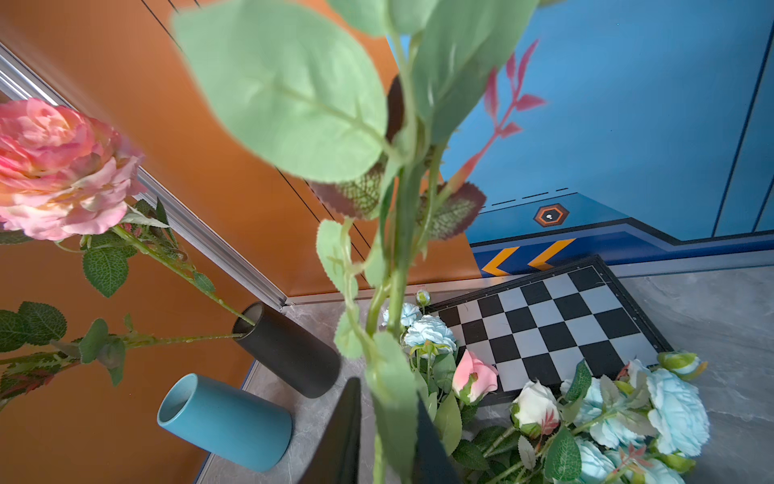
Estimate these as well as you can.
(1) Which is nearer to us in this shot, the black vase near <286, 348> or the pink rose near <68, 162>?
Solution: the pink rose
(2) I'm curious how long the teal vase near <229, 422> is. Answer in mm.
Solution: about 220 mm
